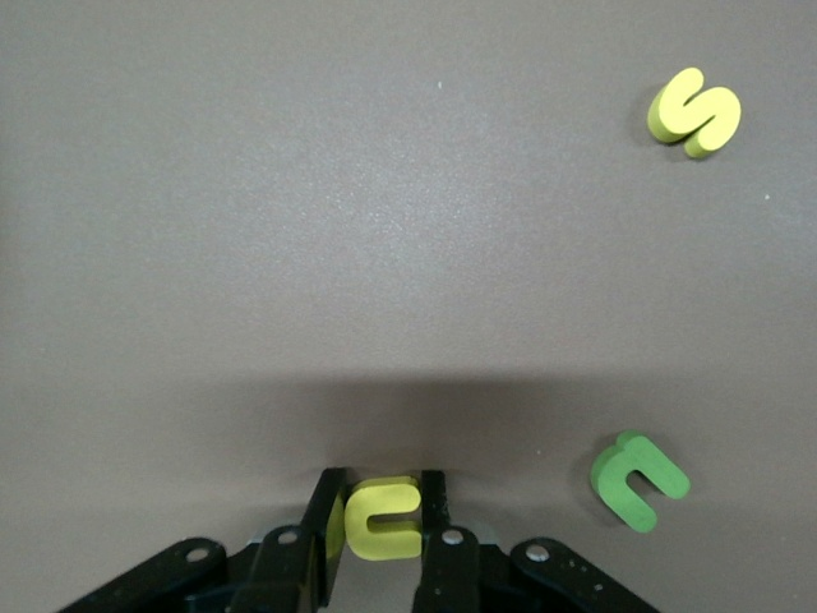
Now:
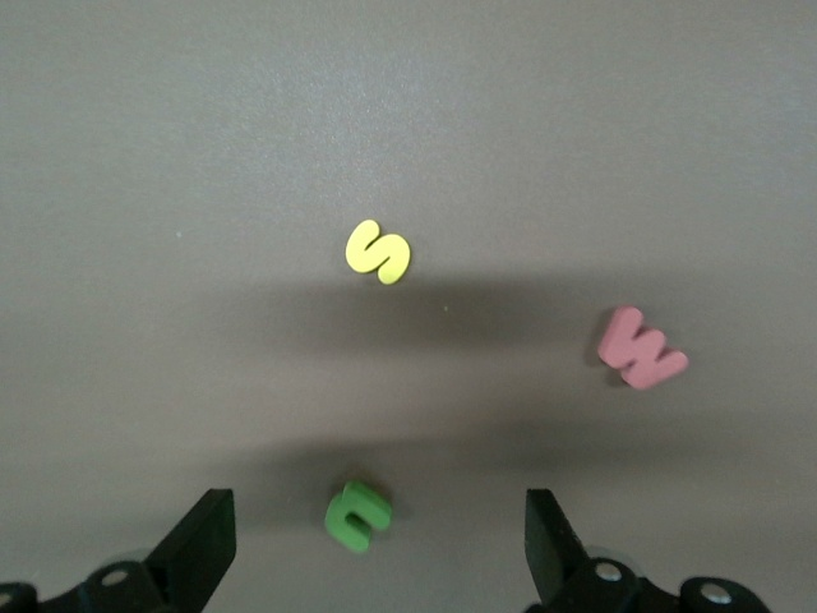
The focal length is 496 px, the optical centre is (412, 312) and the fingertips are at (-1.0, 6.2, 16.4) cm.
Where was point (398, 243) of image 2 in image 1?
[728, 99]
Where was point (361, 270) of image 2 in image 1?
[675, 132]
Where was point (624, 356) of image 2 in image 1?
out of view
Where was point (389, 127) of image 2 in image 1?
out of view
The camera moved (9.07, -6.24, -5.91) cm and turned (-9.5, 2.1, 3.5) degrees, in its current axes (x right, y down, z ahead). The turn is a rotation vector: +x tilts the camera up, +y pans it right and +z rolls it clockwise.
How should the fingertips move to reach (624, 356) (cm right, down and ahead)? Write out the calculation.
Same point in image 1: out of view, so can't triangulate
Depth by eye ≈ 19.9 cm
Right of the camera = (x - centre x) × depth / focal length = (624 - 412) × 19.9 / 496 = 8.5 cm
Down from the camera = (y - centre y) × depth / focal length = (356 - 312) × 19.9 / 496 = 1.8 cm
Offset = (right, down, depth) - fingertips = (8.5, 1.8, 19.9) - (-1.0, 6.2, 16.4) = (9.5, -4.4, 3.5) cm
Between the fingers? no
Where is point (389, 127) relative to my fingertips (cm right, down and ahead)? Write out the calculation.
Same point in image 1: out of view, so can't triangulate
Depth by eye ≈ 18.7 cm
Right of the camera = (x - centre x) × depth / focal length = (389 - 412) × 18.7 / 496 = -0.9 cm
Down from the camera = (y - centre y) × depth / focal length = (127 - 312) × 18.7 / 496 = -7.0 cm
Offset = (right, down, depth) - fingertips = (-0.9, -7.0, 18.7) - (-1.0, 6.2, 16.4) = (0.1, -13.2, 2.3) cm
Between the fingers? no
